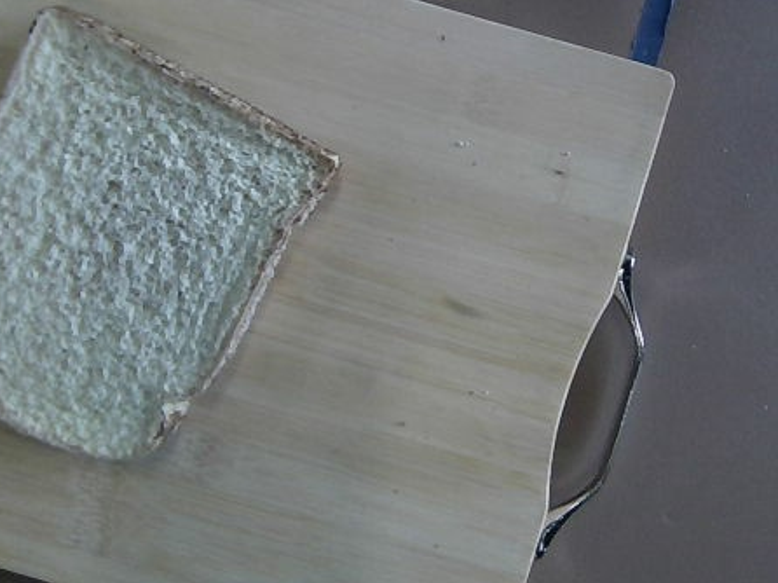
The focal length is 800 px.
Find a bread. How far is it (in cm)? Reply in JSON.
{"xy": [117, 257], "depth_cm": 28.2}
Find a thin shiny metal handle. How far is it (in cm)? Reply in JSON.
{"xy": [635, 353], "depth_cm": 29.9}
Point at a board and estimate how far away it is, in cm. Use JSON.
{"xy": [442, 329], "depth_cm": 28.7}
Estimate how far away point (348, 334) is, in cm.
28.7
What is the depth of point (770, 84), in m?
0.289
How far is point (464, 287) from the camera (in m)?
0.286
